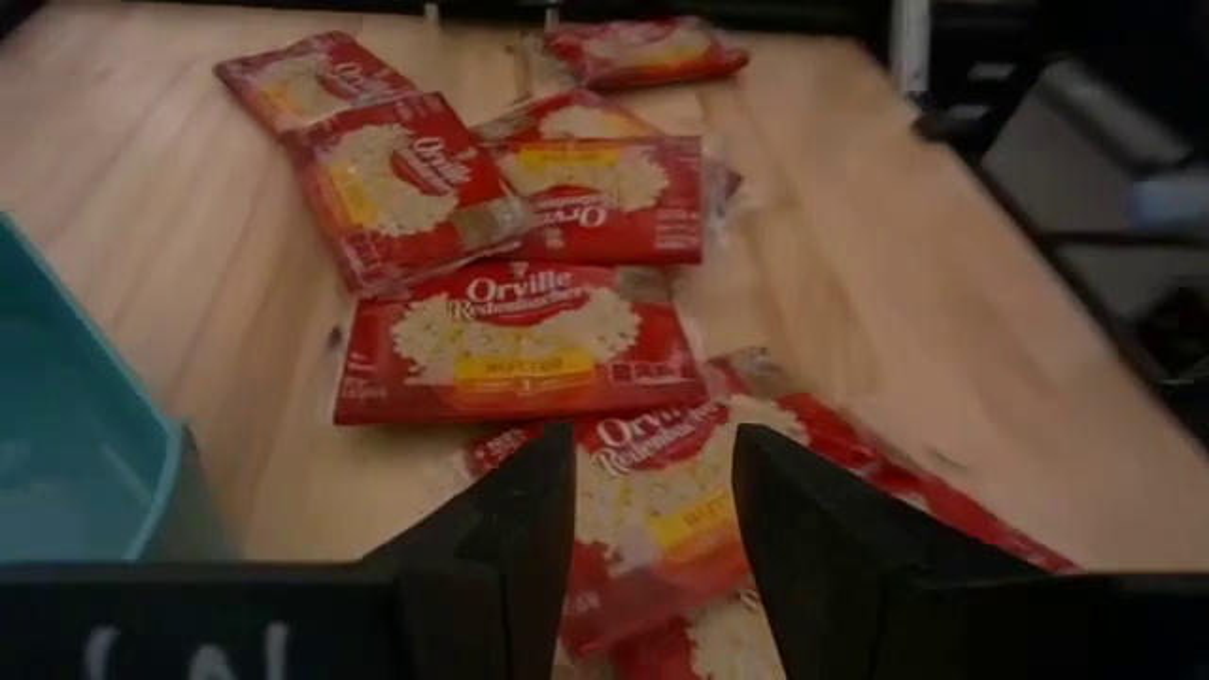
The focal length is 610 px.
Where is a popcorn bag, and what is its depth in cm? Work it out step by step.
Location: (514, 340)
Endpoints: (348, 345), (682, 335)
Span in pixels = sqrt((682 - 348)**2 + (345 - 335)**2) = 334 px
True span ~ 15.4 cm
Depth = focal length * true span / span in pixels = 610 * 15.4 / 334 = 28.1 cm
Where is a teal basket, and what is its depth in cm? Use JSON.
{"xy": [106, 501], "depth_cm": 23.0}
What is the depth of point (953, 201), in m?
0.435
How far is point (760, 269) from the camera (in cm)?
36.3
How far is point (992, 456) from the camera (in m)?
0.291
